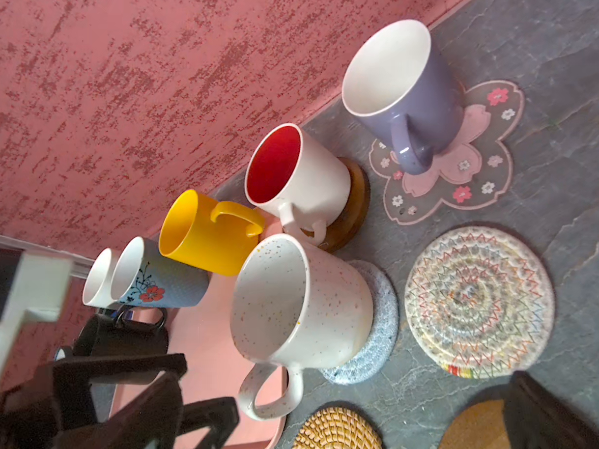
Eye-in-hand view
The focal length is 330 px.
**Looking at this photo, what's the depth of the speckled white mug at column 305, row 307?**
22.6 cm

**Along the viewing direction, how far away is the red-lined white mug at column 300, row 180?**
30.4 cm

**How far does the camera sit from the grey crochet round at column 377, row 332?**
28.6 cm

**Give me the range from the camera to the pink flower mat at column 474, row 158.**
27.3 cm

**Which is farther out, point column 556, row 87 or point column 187, row 338?**
Point column 187, row 338

**How far is point column 508, row 16 away from the pink flower mat at column 474, row 158?**
14.8 cm

**How far apart are point column 493, row 152 and the grey crochet round at column 377, row 332 in real space, point to point?**
17.5 cm

